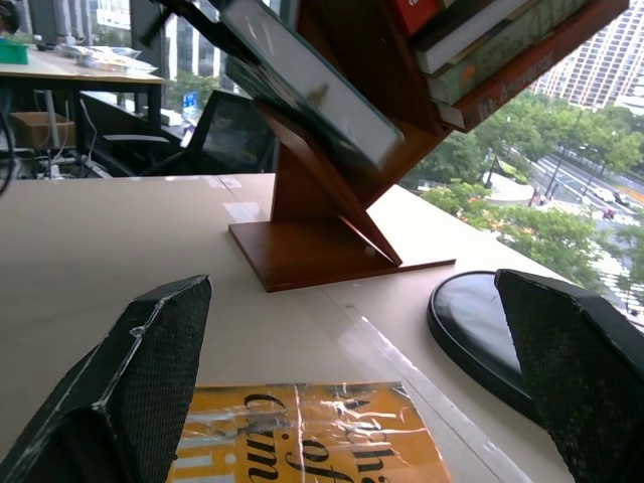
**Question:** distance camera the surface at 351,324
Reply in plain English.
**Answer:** Maybe 401 mm.

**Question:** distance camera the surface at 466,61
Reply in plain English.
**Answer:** Maybe 368 mm.

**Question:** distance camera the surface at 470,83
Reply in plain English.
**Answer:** Maybe 380 mm.

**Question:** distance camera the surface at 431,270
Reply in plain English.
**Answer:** Maybe 545 mm.

